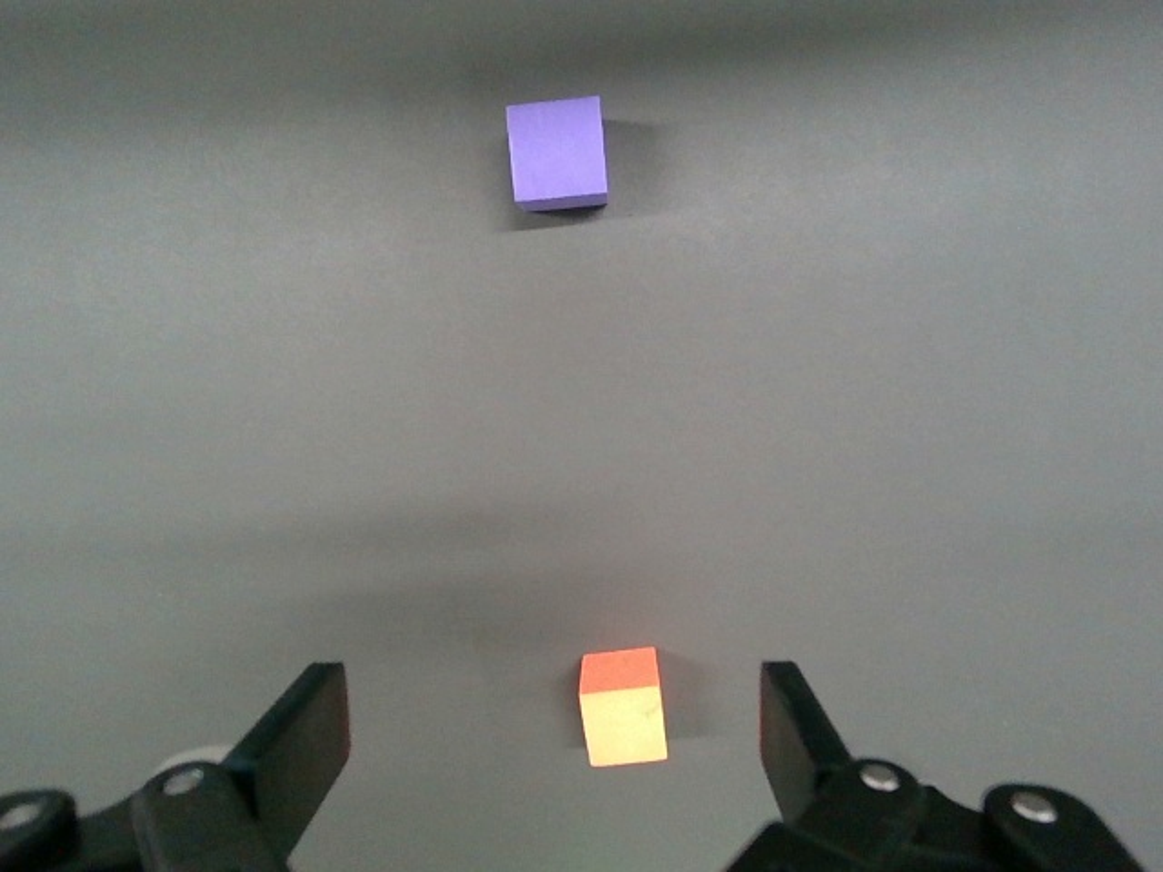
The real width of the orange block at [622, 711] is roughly 6.2cm.
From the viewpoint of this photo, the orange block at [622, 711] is 53.2cm away.
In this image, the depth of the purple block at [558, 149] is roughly 44.7cm.
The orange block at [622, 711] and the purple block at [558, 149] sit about 40.3cm from each other.
